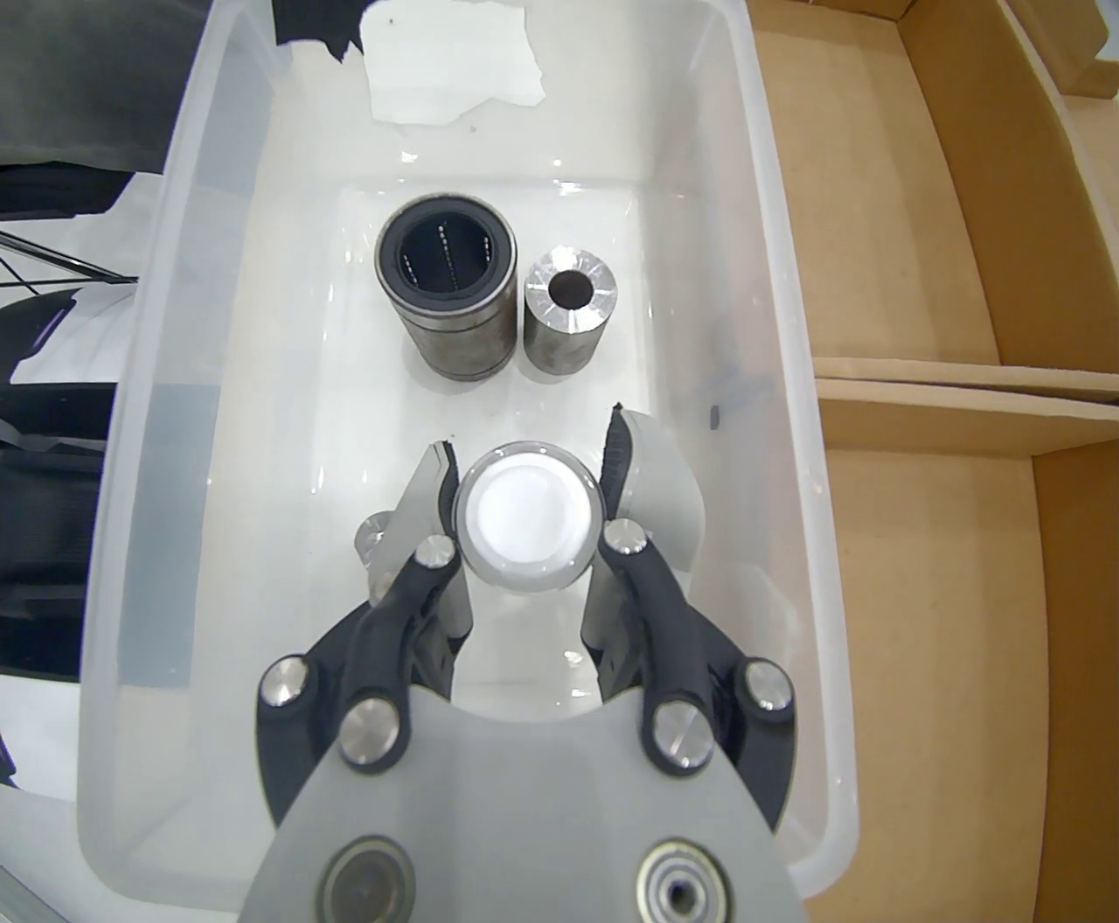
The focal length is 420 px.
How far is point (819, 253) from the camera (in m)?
0.233
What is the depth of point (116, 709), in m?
0.098
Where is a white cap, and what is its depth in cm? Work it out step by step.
Location: (522, 520)
Opposite edges: (455, 517), (601, 517)
Apparent size = 601 − 455 = 146 px
Physical size ≈ 3.6 cm
Distance from the camera = focal length × physical size ÷ apparent size = 420 × 3.6 ÷ 146 = 10.4 cm
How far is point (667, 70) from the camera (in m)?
0.173
